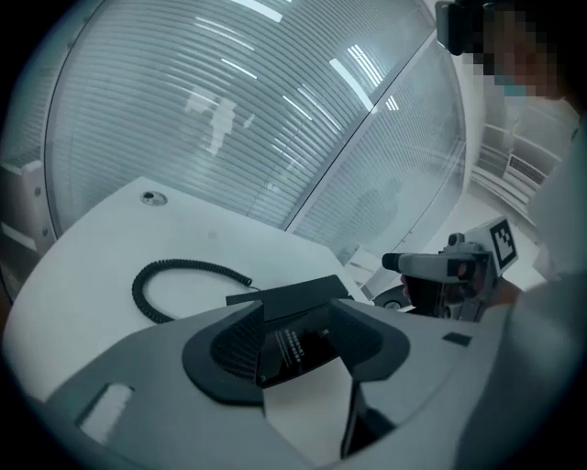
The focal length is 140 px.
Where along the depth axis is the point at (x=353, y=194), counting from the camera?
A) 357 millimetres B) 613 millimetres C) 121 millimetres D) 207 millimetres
B) 613 millimetres
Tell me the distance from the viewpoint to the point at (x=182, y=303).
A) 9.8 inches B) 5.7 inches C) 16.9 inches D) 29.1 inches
B) 5.7 inches
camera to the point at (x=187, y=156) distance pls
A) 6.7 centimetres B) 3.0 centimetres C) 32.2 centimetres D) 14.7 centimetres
C) 32.2 centimetres
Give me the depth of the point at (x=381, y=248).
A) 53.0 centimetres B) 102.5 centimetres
B) 102.5 centimetres
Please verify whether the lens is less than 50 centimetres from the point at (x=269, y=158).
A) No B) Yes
B) Yes
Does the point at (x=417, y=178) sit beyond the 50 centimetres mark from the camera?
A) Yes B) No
A) Yes
